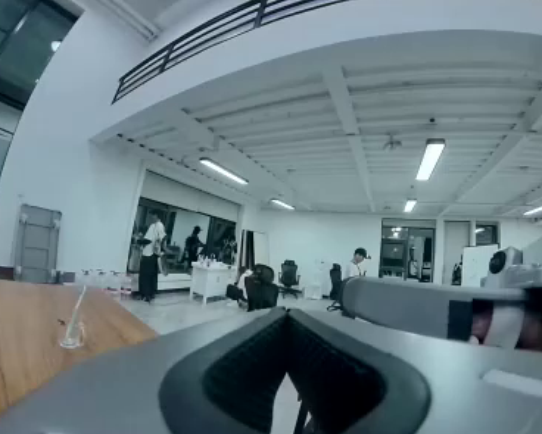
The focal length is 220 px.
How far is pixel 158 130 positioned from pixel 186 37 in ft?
4.882

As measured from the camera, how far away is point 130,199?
399.3 centimetres

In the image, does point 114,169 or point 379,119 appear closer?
point 379,119

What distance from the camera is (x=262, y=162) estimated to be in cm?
405.5

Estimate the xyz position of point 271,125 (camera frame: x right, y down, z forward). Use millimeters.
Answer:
(2, -1174, 2710)

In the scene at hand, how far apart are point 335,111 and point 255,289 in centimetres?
227.1

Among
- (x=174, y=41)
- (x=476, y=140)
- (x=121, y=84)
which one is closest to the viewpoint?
(x=476, y=140)

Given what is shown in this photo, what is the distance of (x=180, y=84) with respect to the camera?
1876 mm

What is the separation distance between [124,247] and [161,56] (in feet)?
11.403

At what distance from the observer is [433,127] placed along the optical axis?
2.079 meters

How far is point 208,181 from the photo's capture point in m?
5.519

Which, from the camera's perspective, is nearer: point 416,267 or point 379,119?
point 379,119

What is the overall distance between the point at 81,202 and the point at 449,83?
518.8cm

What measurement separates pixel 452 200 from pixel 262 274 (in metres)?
4.578

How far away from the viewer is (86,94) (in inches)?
115.62

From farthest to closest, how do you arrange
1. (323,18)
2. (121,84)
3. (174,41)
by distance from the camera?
(121,84) → (174,41) → (323,18)

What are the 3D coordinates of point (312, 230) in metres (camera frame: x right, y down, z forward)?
(1.142, 0.368, 5.992)

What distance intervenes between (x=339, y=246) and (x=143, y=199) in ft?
15.593

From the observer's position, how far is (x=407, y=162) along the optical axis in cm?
307.0

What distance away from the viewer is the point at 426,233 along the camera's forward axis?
493.8cm

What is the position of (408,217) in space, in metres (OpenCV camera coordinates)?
(3.642, 0.036, 5.291)

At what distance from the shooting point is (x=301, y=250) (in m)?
6.027

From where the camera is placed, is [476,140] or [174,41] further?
[174,41]
